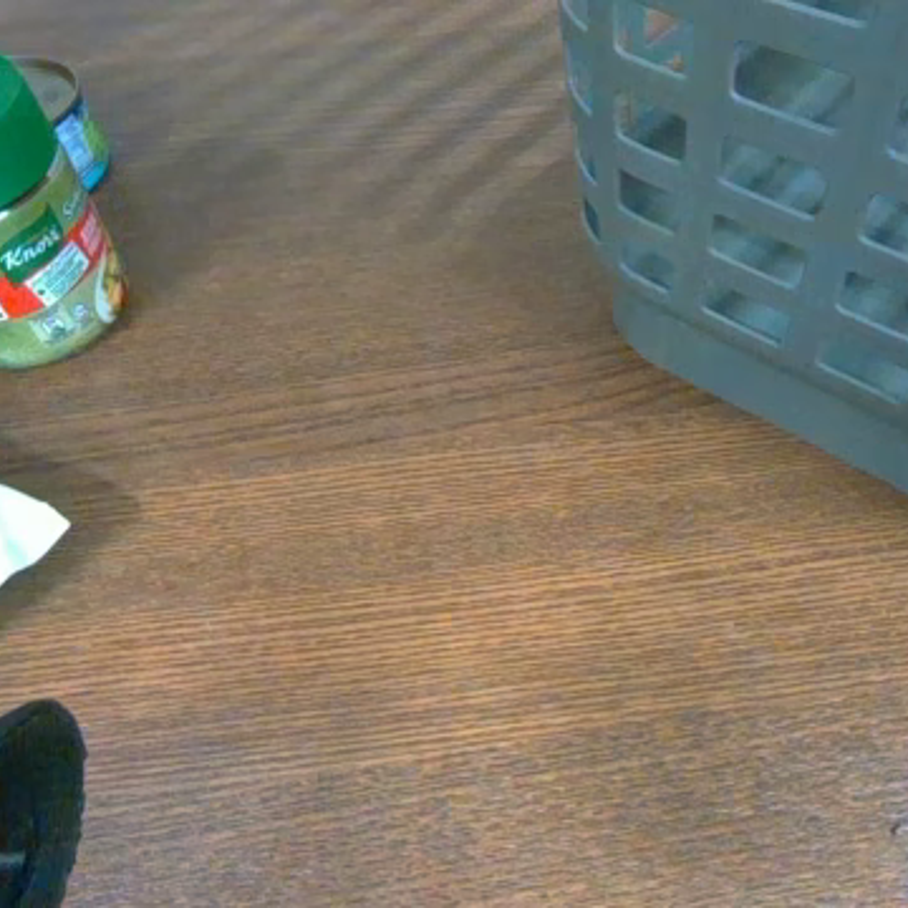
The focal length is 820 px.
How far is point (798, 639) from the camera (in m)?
0.222
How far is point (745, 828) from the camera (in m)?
0.194
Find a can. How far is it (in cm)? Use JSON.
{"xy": [69, 102], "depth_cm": 33.2}
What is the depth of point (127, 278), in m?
0.317
